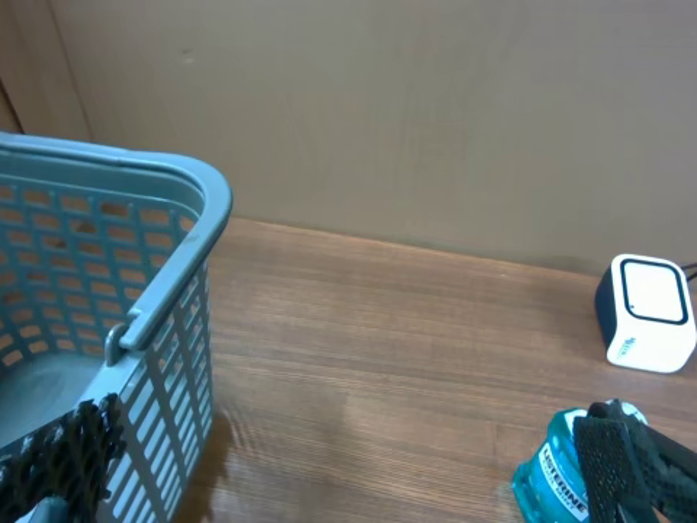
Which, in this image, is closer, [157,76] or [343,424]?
[343,424]

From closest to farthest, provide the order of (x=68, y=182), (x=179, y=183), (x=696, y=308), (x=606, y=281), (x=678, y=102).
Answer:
1. (x=179, y=183)
2. (x=68, y=182)
3. (x=678, y=102)
4. (x=606, y=281)
5. (x=696, y=308)

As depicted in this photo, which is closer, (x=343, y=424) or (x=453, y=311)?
(x=343, y=424)

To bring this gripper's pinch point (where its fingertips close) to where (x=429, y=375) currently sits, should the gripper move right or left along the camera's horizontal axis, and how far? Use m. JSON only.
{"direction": "right", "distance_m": 0.096}

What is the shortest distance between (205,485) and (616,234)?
0.61m

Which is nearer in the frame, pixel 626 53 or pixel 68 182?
pixel 68 182

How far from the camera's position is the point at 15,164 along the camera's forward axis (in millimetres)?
369

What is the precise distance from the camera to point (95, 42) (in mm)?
622

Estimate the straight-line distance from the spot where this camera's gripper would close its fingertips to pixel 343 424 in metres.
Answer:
0.43

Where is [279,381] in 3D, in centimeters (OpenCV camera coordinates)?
(-7.9, 13.7, 53.8)

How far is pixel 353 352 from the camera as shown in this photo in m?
0.57

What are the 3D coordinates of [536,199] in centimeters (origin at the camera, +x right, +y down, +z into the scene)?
(25.8, -8.5, 64.6)

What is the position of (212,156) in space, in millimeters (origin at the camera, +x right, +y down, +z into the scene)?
(-203, -157, 704)

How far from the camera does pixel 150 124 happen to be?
0.69m

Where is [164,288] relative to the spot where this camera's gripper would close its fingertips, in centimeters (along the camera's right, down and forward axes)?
(-9.5, -2.0, 15.0)

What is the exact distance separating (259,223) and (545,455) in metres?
0.53

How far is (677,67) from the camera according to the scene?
512 millimetres

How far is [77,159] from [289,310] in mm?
325

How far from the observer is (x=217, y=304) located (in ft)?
2.04

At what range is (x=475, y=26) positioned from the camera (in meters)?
0.53

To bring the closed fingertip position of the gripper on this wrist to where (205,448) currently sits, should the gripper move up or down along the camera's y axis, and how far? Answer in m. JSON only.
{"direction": "down", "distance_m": 0.155}

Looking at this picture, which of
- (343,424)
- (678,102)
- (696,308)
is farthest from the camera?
(696,308)

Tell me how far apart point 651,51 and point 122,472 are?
623 mm

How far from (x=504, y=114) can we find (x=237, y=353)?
0.44 m

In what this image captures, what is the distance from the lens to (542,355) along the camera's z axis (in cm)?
58.3

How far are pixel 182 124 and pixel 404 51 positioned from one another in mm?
332

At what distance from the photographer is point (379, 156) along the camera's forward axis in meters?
0.65
